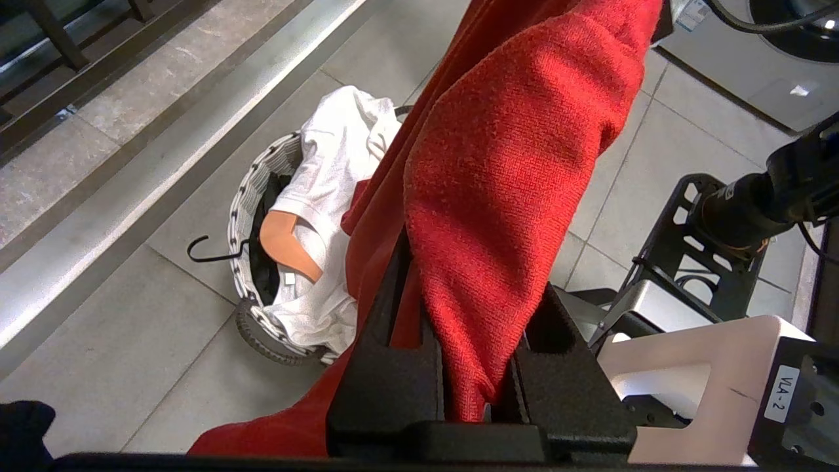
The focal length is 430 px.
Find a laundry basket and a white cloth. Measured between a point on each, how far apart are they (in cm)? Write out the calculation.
Laundry basket: at (280, 158), depth: about 68.2 cm
White cloth: at (351, 128), depth: about 67.8 cm
Difference across the image: about 12.2 cm
Depth difference = 68.2 - 67.8 = 0.4 cm
Total distance = sqrt(difference across the image^2 + depth difference^2) = sqrt(12.2^2 + 0.4^2) = 12.2 cm
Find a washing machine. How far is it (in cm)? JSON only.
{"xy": [776, 69], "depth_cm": 129.6}
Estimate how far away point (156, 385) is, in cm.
80.9
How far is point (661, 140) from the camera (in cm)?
133.8
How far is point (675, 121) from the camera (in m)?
1.38
